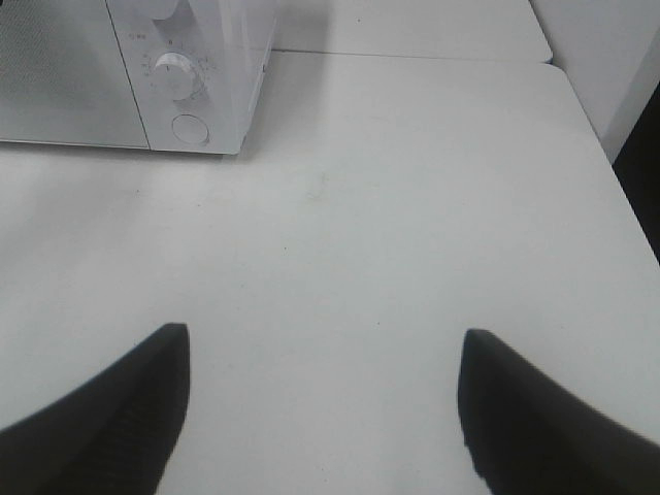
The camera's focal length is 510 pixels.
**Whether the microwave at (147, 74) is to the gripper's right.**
nope

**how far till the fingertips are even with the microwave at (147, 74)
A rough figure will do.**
Roughly 39 cm ahead of the tips.

